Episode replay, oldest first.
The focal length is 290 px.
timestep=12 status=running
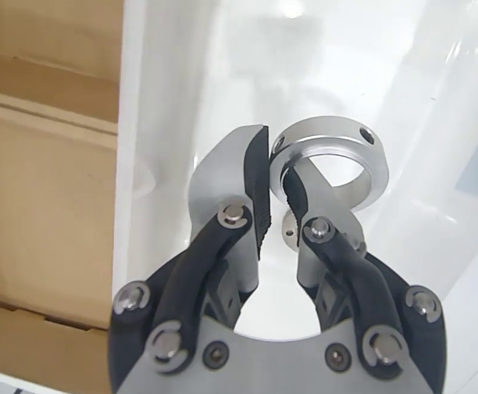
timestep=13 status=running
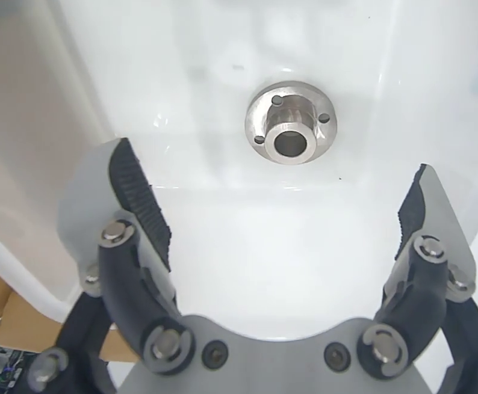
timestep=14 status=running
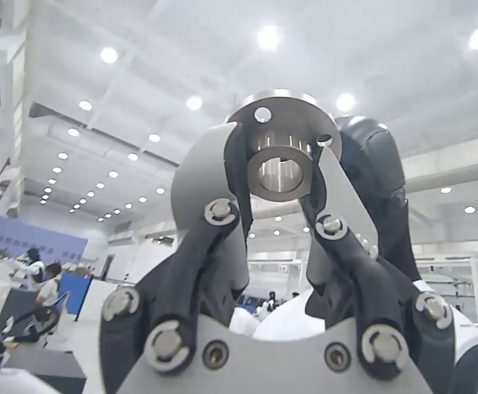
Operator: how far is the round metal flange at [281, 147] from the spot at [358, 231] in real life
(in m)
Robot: 0.050
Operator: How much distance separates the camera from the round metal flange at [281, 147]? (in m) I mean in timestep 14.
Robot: 0.122
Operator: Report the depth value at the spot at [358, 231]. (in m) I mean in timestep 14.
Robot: 0.090
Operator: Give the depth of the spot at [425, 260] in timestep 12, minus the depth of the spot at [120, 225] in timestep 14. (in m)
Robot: -6.786
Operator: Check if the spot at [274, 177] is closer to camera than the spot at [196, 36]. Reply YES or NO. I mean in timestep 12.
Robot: YES
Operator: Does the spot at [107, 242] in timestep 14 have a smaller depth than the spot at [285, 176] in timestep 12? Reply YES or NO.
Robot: NO
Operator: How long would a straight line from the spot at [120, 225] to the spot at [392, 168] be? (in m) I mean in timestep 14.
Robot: 7.310
